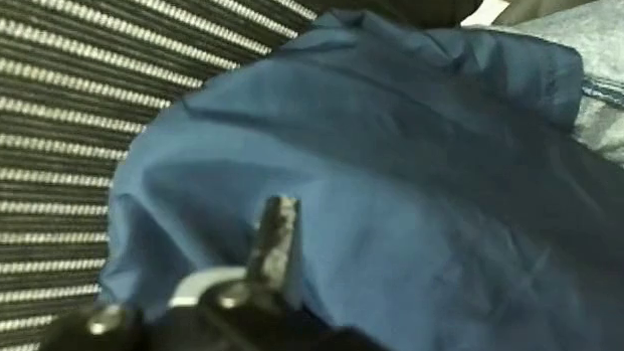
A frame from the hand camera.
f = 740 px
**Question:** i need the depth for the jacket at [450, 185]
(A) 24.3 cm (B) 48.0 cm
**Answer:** A

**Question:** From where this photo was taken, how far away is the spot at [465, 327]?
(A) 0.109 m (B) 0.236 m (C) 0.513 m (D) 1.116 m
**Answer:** B

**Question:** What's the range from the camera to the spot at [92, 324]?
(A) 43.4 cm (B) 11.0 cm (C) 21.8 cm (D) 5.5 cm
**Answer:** B

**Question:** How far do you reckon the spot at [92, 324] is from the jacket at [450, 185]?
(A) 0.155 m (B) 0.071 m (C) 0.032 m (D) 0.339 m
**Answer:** A

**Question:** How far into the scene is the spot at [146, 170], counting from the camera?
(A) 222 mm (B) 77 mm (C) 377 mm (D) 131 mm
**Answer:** A

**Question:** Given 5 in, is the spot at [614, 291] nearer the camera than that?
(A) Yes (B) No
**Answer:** B

